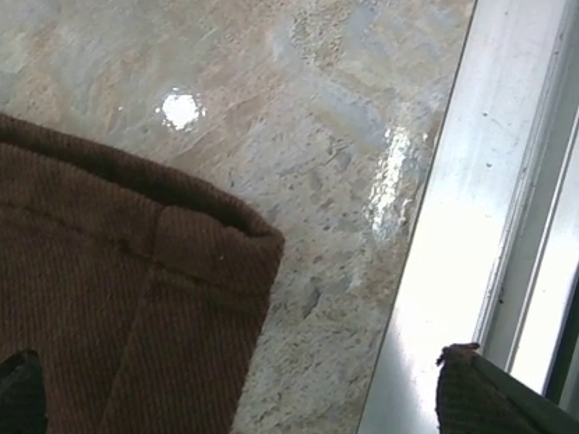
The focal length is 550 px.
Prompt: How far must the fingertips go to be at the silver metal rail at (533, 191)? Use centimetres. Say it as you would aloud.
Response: eight centimetres

